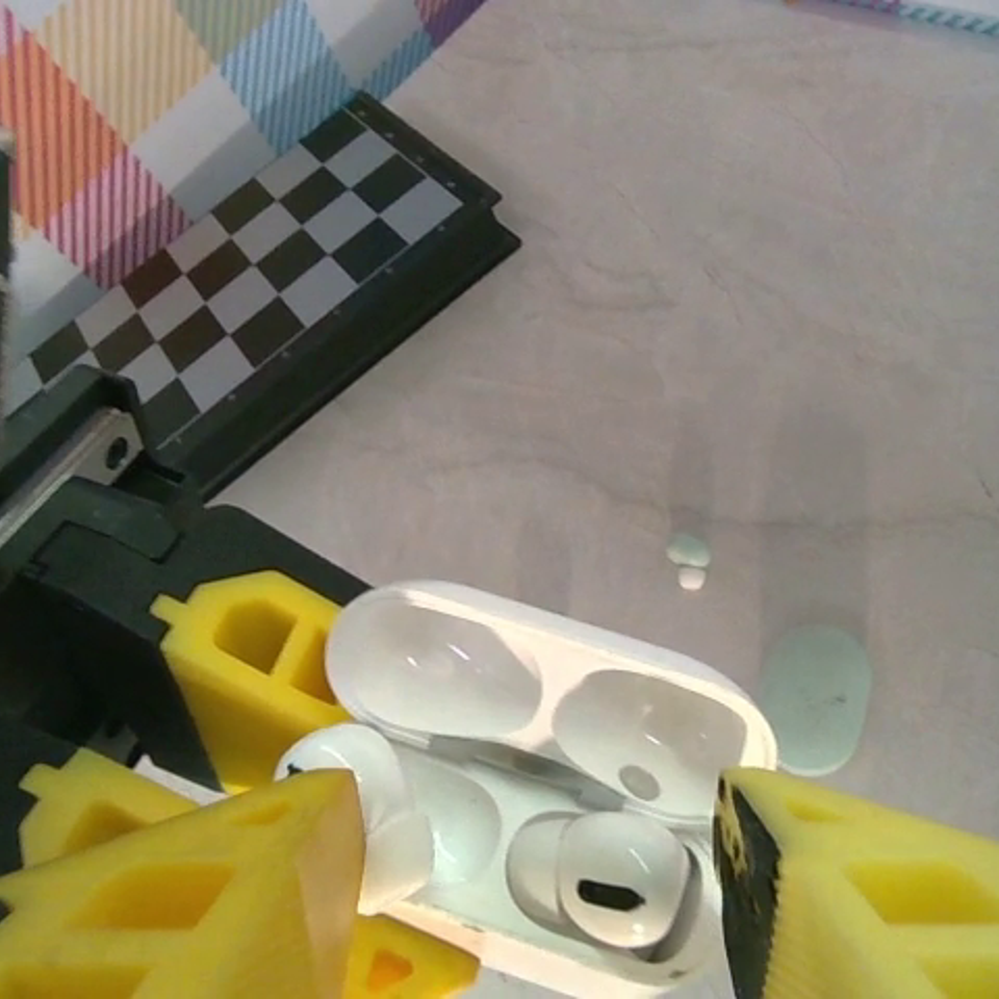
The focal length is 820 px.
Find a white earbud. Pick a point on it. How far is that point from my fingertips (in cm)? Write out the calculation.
Where the fingertips would meet: pixel (536, 810), depth ~ 9.3 cm
White earbud: pixel (604, 873), depth ~ 9.6 cm
Forward = object depth - fingertip depth = 9.6 - 9.3 = 0.3 cm
Right of the fingertips ~ 0.8 cm
Down from the fingertips ~ 0.8 cm
Total distance = sqrt(forward**2 + right**2 + down**2) = sqrt(0.3**2 + 0.8**2 + 0.8**2) = 1.2 cm
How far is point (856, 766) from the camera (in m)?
0.329
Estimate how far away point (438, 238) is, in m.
0.486
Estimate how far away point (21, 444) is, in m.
0.125
